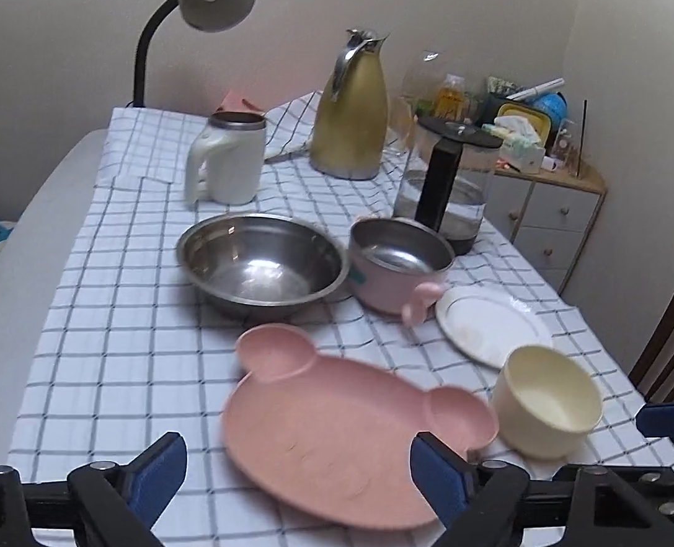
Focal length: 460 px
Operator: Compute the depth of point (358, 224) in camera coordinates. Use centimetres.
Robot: 55.5 cm
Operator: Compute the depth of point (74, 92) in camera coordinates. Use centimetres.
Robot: 97.1 cm
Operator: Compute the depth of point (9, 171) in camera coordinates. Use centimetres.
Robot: 100.7 cm
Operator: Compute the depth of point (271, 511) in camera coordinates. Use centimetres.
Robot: 30.5 cm
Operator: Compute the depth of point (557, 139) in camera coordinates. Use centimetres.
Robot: 124.9 cm
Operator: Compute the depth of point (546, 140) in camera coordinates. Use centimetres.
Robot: 125.3 cm
